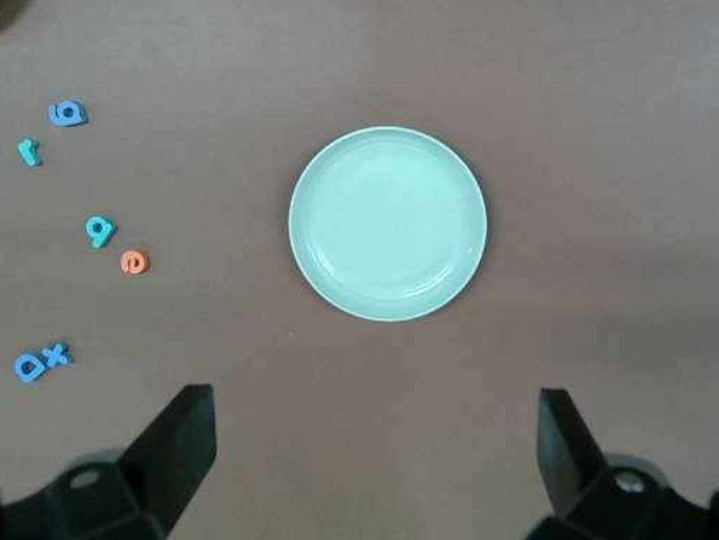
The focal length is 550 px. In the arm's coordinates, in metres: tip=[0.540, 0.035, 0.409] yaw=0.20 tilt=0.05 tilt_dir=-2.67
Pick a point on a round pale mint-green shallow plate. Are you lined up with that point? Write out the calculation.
Round pale mint-green shallow plate: at (387, 218)
Where the gripper would land: (422, 207)
Offset right in the picture: about -0.036 m
Offset up in the picture: about -0.012 m
Picture right, in the arm's axes = (cos(yaw), sin(yaw)) = (cos(0.20), sin(0.20)) = (0.980, 0.199)
Picture up, in the arm's axes = (-sin(yaw), cos(yaw)) = (-0.199, 0.980)
Move = offset right * picture right + offset up * picture up = -0.036 * (0.980, 0.199) + (-0.012) * (-0.199, 0.980) = (-0.033, -0.019) m
New position = tip + move = (0.540, 0.035) + (-0.033, -0.019) = (0.507, 0.016) m
Length of the move = sqrt((-0.033)^2 + (-0.019)^2) = 0.038 m
Lined up (within 0.02 m)? 0.038 >= 0.02, so no
